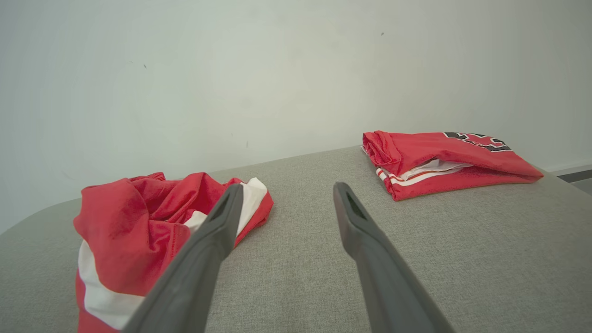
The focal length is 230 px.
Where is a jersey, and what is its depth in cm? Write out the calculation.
Location: (444, 159)
Opposite edges: (374, 165), (536, 169)
Size in pixels = sqrt((536 - 374)**2 + (169 - 165)**2) = 162 px
True size ~ 20.3 cm
Distance from the camera = focal length * true size / size in pixels = 230 * 20.3 / 162 = 28.8 cm
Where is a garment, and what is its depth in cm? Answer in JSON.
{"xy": [134, 226], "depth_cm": 19.3}
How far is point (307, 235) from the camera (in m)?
0.261
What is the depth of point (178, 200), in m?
0.242
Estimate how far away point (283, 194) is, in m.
0.339
